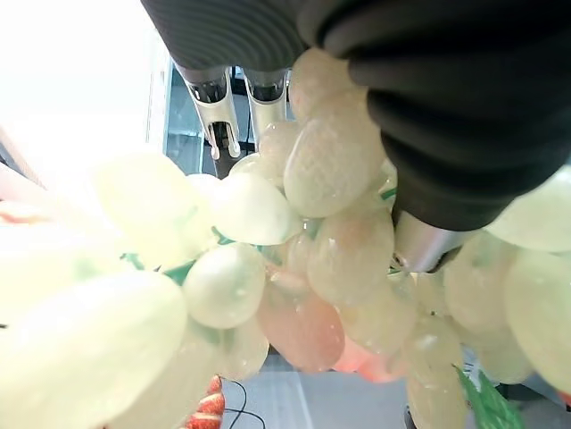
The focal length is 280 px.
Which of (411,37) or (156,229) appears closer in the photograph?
(411,37)

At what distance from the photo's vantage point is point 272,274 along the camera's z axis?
10.1cm

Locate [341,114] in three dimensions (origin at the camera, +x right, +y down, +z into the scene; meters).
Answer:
(0.012, -0.029, 0.070)

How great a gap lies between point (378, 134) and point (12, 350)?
0.10 metres

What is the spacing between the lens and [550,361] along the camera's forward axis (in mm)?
75

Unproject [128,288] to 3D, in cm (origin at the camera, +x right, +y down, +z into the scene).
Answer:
(-4.4, 1.5, 7.6)

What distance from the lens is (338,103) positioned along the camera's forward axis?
7.0 centimetres

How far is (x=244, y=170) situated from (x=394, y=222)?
5.5 centimetres

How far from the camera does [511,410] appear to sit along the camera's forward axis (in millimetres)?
94

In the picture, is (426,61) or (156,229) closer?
(426,61)

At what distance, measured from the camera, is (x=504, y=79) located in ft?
0.14

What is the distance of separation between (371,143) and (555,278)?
0.07m

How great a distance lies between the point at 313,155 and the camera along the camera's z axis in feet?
0.25

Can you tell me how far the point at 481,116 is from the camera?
0.05 m

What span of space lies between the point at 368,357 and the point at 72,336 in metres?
0.09

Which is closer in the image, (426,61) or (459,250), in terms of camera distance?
(426,61)

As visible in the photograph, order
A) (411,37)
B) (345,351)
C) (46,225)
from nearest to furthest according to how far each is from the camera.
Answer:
(411,37) < (46,225) < (345,351)

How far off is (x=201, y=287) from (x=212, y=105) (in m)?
0.08

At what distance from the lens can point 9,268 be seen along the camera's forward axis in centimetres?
6.6

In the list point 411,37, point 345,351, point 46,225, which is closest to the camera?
point 411,37

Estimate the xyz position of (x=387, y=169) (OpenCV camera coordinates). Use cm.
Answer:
(2.6, -1.7, 7.7)

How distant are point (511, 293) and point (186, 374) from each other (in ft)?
0.33

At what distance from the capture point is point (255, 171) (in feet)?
0.32
